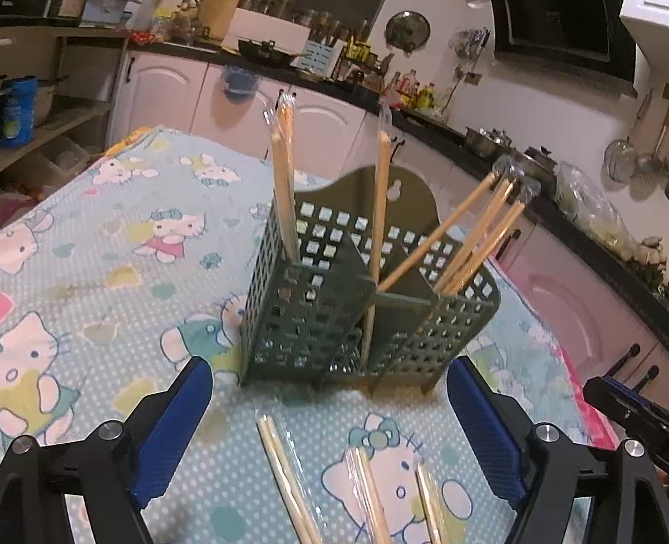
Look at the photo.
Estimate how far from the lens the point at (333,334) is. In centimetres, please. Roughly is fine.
About 23 centimetres
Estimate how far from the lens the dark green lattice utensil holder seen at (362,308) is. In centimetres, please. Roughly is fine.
About 21 centimetres
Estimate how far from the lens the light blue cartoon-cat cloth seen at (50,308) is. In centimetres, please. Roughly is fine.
About 19 centimetres
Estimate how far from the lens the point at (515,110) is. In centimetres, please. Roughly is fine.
About 137 centimetres
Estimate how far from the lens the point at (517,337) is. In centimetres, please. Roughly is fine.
About 45 centimetres
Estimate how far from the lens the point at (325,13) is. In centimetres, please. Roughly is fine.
About 172 centimetres
